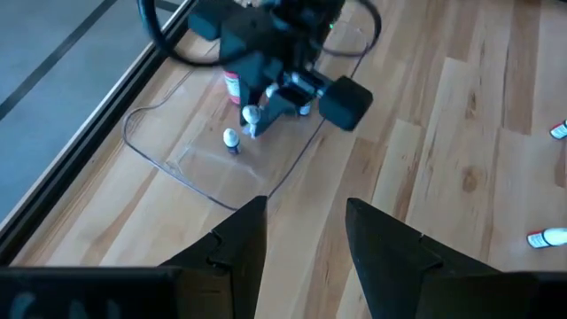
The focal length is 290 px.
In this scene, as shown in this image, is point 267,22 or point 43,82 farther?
point 43,82

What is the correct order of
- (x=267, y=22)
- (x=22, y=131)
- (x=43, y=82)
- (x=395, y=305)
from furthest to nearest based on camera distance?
(x=43, y=82)
(x=22, y=131)
(x=267, y=22)
(x=395, y=305)

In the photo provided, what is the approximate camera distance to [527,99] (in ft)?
1.38

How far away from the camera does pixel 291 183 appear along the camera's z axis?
366 millimetres

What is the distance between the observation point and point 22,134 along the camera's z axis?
138.5cm

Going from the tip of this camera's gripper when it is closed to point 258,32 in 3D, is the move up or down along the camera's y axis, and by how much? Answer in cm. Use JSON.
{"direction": "up", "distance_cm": 12.6}

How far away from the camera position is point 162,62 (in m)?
0.45

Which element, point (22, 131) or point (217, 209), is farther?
point (22, 131)

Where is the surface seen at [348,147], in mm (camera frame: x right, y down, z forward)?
(85, -20, 387)

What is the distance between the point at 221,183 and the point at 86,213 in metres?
0.17

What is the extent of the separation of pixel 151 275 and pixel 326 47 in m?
0.48

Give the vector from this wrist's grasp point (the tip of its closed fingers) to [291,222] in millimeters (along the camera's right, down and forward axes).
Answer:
(-3, 54, 235)

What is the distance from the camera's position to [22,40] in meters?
1.65

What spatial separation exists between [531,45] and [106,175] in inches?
26.54

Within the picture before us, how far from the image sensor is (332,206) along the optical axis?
353 millimetres

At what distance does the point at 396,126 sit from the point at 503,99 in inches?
6.83

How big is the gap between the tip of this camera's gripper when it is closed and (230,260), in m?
0.05

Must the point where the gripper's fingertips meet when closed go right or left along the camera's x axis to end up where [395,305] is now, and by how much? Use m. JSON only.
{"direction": "right", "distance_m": 0.017}

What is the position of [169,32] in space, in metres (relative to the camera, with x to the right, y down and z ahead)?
(-0.187, -0.210, 0.460)

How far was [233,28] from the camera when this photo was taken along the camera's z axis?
0.798ft

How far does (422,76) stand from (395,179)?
0.18 m

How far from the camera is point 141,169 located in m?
0.37

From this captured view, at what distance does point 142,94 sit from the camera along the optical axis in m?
0.42

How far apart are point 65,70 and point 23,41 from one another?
37.5 cm

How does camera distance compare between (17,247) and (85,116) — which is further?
(85,116)

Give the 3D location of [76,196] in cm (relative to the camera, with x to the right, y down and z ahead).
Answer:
(-26.2, 4.3, 35.7)

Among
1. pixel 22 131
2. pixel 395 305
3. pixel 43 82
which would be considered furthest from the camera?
pixel 43 82
